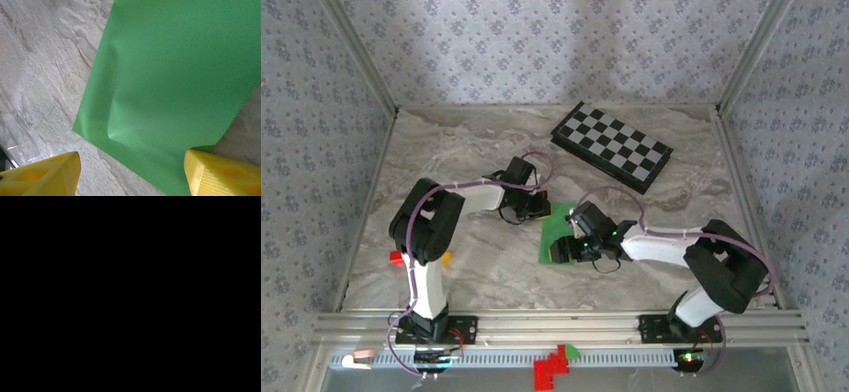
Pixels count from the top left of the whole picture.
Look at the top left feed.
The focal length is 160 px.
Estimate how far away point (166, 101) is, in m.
0.10
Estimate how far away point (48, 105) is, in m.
0.17
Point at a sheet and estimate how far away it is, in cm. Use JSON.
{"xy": [175, 81], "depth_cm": 9.3}
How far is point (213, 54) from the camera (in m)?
0.08
